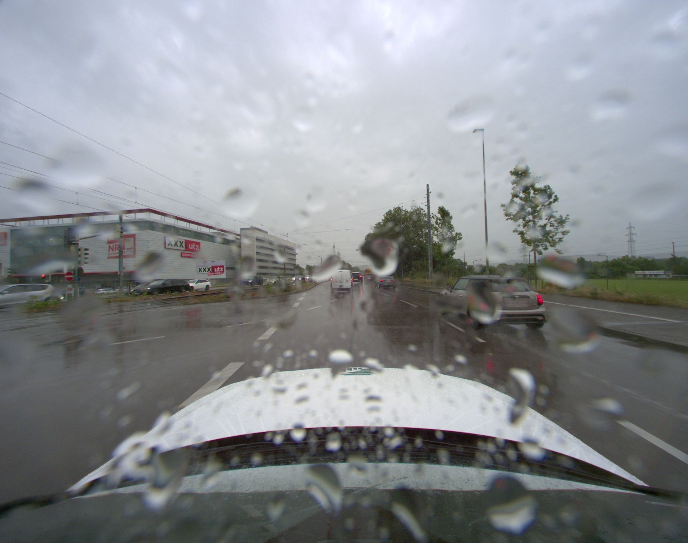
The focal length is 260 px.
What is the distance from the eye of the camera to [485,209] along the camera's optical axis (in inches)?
776

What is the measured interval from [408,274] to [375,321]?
36.6 metres

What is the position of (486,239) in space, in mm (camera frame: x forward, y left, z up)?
(19563, -10462, 2257)

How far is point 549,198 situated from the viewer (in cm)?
1543

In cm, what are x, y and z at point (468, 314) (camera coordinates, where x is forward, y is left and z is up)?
(715, -333, -123)

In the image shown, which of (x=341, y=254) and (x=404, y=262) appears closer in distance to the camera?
(x=341, y=254)

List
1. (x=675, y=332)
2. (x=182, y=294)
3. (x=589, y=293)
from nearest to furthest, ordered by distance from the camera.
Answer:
(x=675, y=332)
(x=589, y=293)
(x=182, y=294)

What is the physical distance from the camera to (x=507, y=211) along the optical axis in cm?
1631

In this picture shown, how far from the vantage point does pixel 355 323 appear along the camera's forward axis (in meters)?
7.76

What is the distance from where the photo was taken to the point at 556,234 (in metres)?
16.4

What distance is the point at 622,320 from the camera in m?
6.86

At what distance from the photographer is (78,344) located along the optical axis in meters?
15.0

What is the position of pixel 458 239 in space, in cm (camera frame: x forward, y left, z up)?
(2795, -1192, 332)

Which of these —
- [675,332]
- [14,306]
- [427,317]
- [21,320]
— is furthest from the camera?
[14,306]

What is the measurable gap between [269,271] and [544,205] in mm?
17400

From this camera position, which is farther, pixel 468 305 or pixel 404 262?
pixel 404 262

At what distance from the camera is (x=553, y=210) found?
16.4 metres

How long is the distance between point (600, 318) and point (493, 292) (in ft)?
12.7

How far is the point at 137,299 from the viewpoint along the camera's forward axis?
19.4 metres

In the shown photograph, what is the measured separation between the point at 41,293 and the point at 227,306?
1125 centimetres

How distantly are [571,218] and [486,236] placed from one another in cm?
522

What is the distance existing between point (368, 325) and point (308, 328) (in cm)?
170
